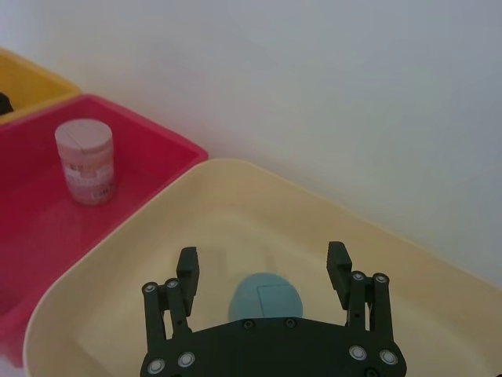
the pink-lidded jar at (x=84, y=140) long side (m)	0.09
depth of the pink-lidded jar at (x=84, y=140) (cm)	29
